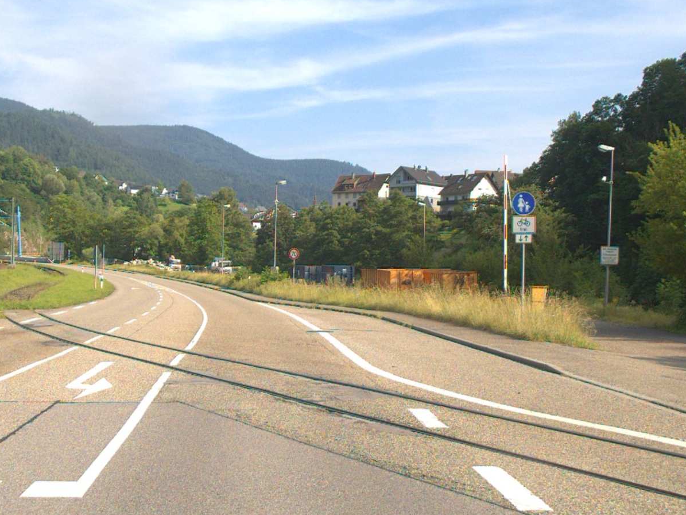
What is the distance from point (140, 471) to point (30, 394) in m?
4.81

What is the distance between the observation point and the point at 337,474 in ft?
22.5

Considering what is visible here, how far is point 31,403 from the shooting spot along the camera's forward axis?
10.2 m

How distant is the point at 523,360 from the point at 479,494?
1132 centimetres

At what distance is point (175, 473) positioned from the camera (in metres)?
6.77

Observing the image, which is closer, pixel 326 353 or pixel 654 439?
pixel 654 439

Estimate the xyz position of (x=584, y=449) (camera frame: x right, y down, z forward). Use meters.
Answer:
(2.13, 1.63, 8.35)

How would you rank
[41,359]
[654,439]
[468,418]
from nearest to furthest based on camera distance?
[654,439] < [468,418] < [41,359]

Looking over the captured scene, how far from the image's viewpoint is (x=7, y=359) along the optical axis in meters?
16.0

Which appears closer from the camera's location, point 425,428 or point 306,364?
point 425,428

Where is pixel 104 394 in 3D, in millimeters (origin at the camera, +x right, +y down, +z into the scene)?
(-2929, 1596, 11215)

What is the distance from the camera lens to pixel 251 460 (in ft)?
24.0

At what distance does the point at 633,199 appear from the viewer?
32.6 meters

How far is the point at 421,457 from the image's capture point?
767 centimetres

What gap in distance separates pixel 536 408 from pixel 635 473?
11.2 feet

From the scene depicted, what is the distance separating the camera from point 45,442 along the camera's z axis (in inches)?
313

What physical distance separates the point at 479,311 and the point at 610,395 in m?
14.2

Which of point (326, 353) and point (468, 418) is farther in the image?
point (326, 353)

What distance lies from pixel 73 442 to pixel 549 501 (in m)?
4.02

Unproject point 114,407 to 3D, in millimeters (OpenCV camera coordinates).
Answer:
(-2531, 1579, 10107)

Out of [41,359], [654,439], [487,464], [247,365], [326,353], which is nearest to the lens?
[487,464]

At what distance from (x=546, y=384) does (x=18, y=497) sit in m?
8.97

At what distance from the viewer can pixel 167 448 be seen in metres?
7.74
